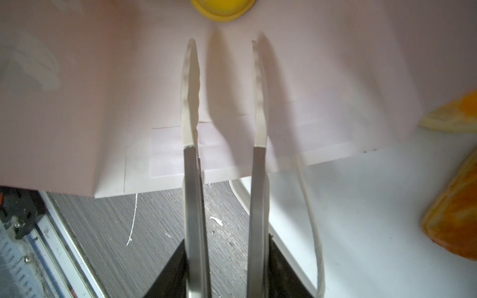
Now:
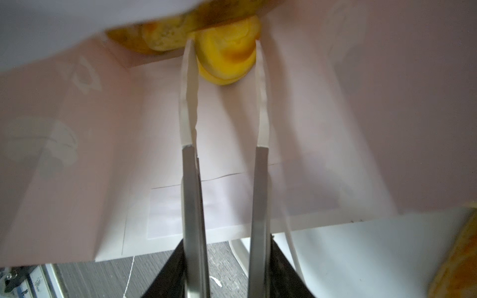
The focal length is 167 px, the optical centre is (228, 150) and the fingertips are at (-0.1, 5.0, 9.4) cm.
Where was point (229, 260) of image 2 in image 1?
[230, 201]
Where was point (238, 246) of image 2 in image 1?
[238, 186]
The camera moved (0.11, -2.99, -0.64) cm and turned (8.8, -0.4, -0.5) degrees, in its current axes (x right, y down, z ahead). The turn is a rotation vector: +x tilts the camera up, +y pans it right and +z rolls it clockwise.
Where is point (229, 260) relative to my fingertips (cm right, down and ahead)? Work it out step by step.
Match in image 1: (230, 201)
Lens distortion: small, but non-square pixels can throw off triangulation
Depth ≈ 17.5 cm
Right of the camera ≈ 0.2 cm
Down from the camera ≈ 10.8 cm
From the fingertips = (right, down, depth) − fingertips = (0.2, 10.8, 17.5) − (-0.1, 5.0, 9.4) = (0.3, 5.8, 8.1) cm
If I closed now, would that point be between the fingertips? no
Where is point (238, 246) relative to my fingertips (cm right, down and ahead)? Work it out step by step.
Match in image 1: (238, 186)
Lens distortion: small, but non-square pixels can throw off triangulation
Depth ≈ 16.9 cm
Right of the camera ≈ 1.0 cm
Down from the camera ≈ 9.1 cm
From the fingertips = (right, down, depth) − fingertips = (1.0, 9.1, 16.9) − (-0.1, 5.0, 9.4) = (1.1, 4.1, 7.5) cm
If I closed now, would that point be between the fingertips? no
